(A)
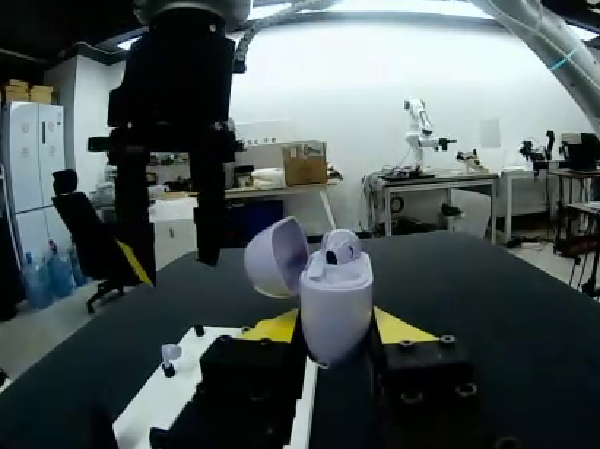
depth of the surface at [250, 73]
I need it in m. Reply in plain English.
Relative to the camera, the surface at [250, 73] sits at a depth of 3.00 m.
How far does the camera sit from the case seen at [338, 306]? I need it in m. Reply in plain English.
The case seen at [338, 306] is at a depth of 0.10 m.
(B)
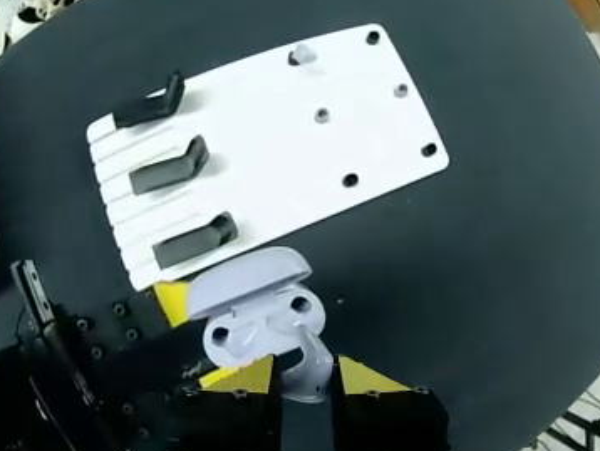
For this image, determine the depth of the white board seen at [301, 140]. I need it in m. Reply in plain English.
The camera sees the white board seen at [301, 140] at a depth of 0.29 m.
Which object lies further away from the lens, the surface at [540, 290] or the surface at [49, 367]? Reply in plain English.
For the surface at [540, 290] versus the surface at [49, 367], the deeper object is the surface at [540, 290].
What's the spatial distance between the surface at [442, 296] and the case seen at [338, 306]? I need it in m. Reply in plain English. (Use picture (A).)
The vector from the surface at [442, 296] to the case seen at [338, 306] has a length of 0.34 m.
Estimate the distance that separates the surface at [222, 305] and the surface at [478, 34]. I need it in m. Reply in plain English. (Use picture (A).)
A straight line from the surface at [222, 305] to the surface at [478, 34] would be 3.81 m long.
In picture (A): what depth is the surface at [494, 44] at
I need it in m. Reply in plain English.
The surface at [494, 44] has a depth from the camera of 2.60 m.
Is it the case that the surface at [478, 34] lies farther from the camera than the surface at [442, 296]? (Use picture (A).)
yes
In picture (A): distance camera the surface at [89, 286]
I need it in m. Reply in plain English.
The surface at [89, 286] has a depth from the camera of 2.50 m.
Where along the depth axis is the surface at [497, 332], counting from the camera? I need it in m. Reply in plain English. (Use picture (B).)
From the lens, the surface at [497, 332] is about 0.31 m away.
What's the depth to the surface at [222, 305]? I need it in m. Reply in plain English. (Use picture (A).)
The distance from the camera to the surface at [222, 305] comes out to 0.43 m.
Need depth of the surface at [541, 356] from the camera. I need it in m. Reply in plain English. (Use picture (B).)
The z-distance from the camera to the surface at [541, 356] is 0.31 m.
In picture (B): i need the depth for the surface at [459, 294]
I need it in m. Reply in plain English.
The distance from the camera to the surface at [459, 294] comes out to 0.30 m.
